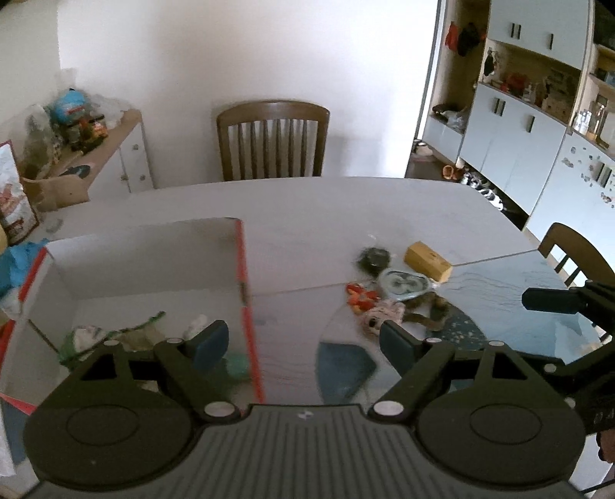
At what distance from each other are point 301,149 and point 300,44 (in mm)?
451

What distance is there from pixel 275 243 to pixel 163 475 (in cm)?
40.8

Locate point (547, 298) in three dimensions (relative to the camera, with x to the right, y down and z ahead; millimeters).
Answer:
(171, 30, 146)

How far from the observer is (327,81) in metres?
1.027

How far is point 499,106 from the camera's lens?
170.2 cm

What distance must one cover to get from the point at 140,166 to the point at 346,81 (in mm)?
896

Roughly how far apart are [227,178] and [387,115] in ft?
2.570

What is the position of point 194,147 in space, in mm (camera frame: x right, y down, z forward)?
(-459, -451, 1081)

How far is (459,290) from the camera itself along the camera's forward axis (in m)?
0.390

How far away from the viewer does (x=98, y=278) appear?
30.9cm

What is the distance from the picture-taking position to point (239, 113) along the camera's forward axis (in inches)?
37.56

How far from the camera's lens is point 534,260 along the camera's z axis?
1.491ft

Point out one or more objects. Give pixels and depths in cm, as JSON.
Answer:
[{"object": "table", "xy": [346, 207], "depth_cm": 52.1}, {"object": "wooden chair", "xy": [273, 139], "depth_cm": 109.9}, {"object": "open cardboard box", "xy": [241, 276], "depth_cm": 24.7}]

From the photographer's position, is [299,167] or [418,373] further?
[299,167]

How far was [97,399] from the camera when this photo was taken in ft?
0.166

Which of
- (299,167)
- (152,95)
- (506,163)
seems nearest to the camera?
(152,95)

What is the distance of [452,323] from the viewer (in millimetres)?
344

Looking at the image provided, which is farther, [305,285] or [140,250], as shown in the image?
[305,285]
